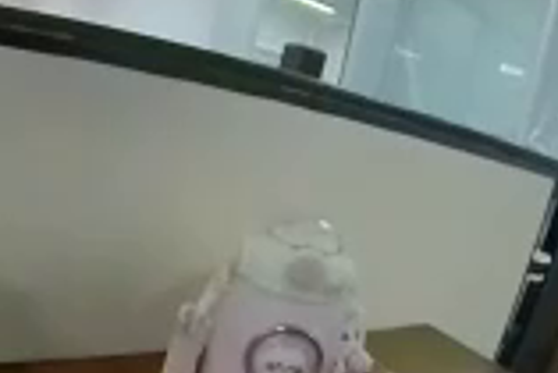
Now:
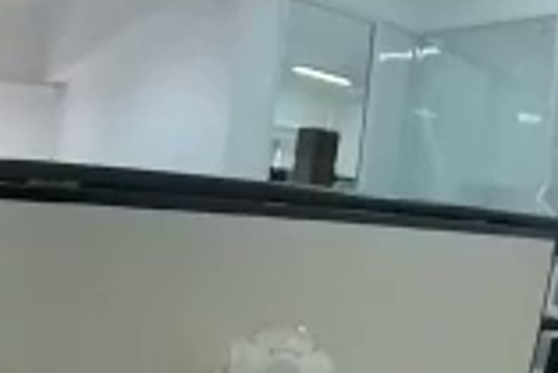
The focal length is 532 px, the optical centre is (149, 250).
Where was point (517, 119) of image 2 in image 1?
[499, 69]
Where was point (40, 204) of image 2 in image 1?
[29, 53]
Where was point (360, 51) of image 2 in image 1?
out of view
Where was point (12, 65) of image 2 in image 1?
out of view
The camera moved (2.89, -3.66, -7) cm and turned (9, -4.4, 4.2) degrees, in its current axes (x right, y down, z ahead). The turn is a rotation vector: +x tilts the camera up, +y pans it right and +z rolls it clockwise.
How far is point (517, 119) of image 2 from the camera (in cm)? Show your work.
Match in image 1: (499, 69)
Lens distortion: too large to triangulate
Depth by eye ≈ 318.8 cm
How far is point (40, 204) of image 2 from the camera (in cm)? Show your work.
Match in image 1: (29, 53)
Lens distortion: too large to triangulate
Depth by eye ≈ 45.7 cm
